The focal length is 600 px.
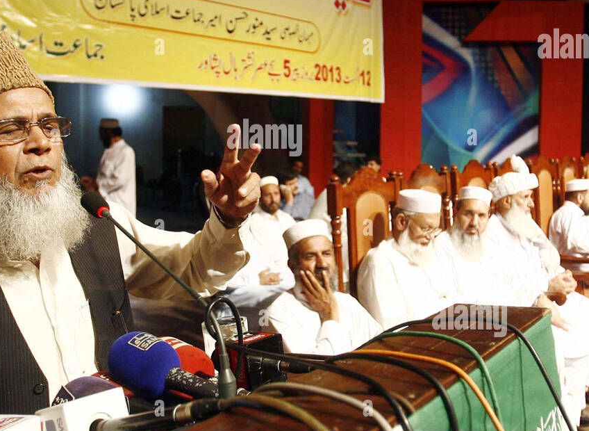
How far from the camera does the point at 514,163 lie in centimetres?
486

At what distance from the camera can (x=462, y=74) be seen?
9291 mm

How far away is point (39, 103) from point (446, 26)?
8658 millimetres

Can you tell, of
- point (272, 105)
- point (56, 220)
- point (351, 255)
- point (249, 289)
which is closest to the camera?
point (56, 220)

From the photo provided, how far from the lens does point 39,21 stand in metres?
3.60

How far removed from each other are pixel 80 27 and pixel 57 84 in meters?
5.37

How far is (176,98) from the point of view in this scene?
36.9 feet

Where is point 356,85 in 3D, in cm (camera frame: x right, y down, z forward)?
(68, -142, 659)

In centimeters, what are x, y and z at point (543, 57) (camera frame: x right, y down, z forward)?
(368, -235, 900)

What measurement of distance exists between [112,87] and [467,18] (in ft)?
19.4

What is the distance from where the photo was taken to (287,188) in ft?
20.5

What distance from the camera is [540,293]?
365 centimetres

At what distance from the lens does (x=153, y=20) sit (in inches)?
168

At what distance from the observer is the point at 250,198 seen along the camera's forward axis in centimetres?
141

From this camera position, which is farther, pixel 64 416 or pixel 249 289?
pixel 249 289

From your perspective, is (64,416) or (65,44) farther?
(65,44)

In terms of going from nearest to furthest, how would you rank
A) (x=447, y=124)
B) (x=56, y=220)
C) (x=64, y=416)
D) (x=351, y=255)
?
(x=64, y=416), (x=56, y=220), (x=351, y=255), (x=447, y=124)

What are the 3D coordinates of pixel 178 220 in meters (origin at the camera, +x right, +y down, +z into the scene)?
(-1.92, 0.07, 9.96)

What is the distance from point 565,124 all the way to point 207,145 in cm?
637

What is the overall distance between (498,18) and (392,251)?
688 centimetres

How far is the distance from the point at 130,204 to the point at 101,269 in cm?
521

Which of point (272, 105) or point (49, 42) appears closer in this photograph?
point (49, 42)

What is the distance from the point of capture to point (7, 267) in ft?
4.45
